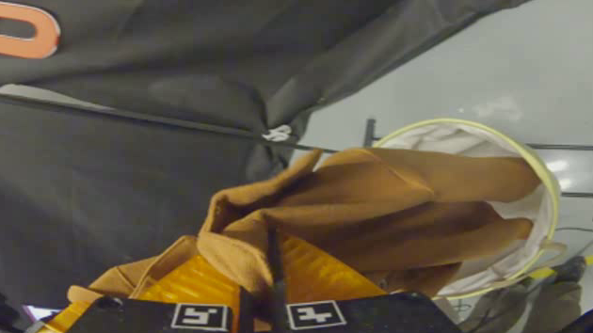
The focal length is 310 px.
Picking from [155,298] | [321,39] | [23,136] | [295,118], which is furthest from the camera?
[295,118]

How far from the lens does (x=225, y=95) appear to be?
3.579 ft

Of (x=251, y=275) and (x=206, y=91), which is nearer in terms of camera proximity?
(x=251, y=275)

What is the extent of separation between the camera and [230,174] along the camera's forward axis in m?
1.374

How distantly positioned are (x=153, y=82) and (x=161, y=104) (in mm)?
96

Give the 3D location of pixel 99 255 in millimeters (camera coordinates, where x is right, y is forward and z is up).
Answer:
(-843, 1103, -459)

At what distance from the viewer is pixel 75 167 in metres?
0.861

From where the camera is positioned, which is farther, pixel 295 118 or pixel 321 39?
pixel 295 118

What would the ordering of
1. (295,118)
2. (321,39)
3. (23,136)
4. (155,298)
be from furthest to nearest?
(295,118)
(321,39)
(23,136)
(155,298)

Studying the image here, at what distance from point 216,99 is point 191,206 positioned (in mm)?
586

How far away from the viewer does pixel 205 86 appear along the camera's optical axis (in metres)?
1.011

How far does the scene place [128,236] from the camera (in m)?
1.178

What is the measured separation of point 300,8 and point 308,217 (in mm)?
894

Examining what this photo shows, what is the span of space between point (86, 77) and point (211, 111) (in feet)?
1.593

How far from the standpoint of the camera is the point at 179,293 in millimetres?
94

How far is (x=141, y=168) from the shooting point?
1.066 metres

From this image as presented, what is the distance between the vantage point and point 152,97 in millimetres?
912

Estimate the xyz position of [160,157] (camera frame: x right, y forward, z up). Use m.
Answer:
(-0.515, 1.101, 0.039)

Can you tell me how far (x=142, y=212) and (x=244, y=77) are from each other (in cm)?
75.4

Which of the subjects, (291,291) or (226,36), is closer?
(291,291)

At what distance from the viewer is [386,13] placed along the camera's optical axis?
2.841ft

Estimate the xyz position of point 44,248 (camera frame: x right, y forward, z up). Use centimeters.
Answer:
(-99.9, 90.3, -40.3)

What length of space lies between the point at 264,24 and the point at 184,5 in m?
0.261
